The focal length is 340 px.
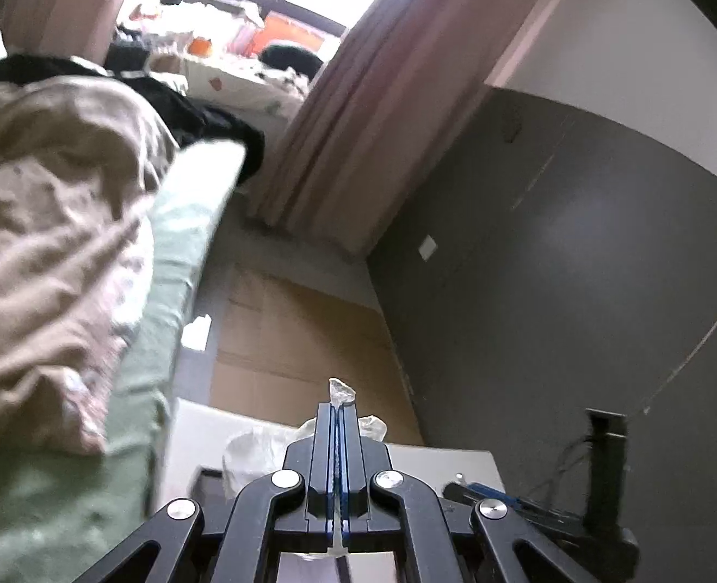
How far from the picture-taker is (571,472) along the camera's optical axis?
57.2 centimetres

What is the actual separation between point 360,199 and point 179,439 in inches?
57.25

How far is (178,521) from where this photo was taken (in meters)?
0.053

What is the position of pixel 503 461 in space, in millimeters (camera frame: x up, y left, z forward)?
(-438, -395, 747)

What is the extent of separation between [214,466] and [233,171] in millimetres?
771

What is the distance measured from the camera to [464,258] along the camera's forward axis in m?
1.180

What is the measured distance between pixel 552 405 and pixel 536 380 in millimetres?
86

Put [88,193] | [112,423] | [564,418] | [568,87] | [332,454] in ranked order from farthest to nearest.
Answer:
[568,87] > [564,418] > [88,193] > [112,423] > [332,454]

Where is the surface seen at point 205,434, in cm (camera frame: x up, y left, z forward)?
(-12.6, 13.6, 25.8)

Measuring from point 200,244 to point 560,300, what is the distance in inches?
33.66

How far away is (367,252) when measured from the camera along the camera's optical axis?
1820mm

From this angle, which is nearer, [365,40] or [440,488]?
[440,488]

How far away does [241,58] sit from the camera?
1.611 meters

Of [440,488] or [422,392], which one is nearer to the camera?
[440,488]

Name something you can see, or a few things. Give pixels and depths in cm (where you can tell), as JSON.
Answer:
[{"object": "crumpled translucent plastic bag", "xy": [250, 459]}, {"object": "white table", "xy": [201, 427], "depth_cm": 26.2}]

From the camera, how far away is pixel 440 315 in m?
1.191

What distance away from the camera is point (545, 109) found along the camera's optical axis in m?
0.994

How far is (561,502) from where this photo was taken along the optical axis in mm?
554
